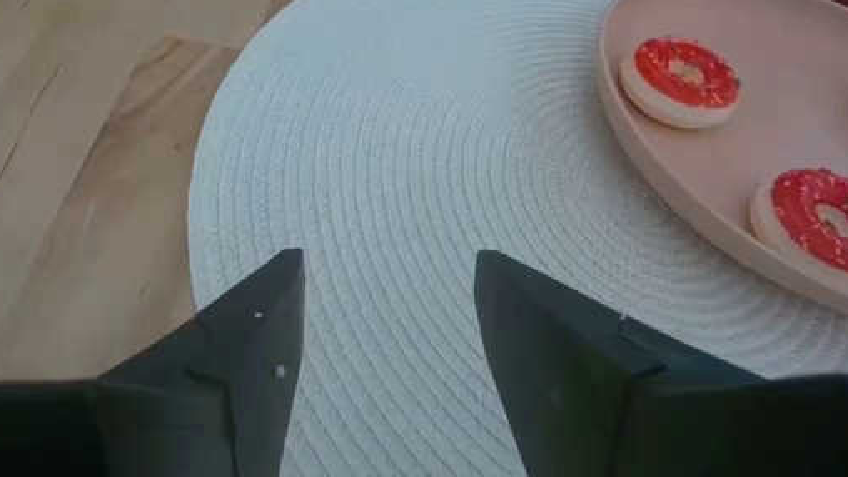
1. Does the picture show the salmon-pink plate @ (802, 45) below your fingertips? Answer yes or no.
No.
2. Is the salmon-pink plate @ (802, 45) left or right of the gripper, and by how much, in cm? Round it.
My estimate is 23 centimeters to the right.
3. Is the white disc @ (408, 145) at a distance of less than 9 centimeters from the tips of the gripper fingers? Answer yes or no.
no
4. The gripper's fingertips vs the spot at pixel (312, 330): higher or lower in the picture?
In the picture, the gripper's fingertips appear higher than the spot at pixel (312, 330).
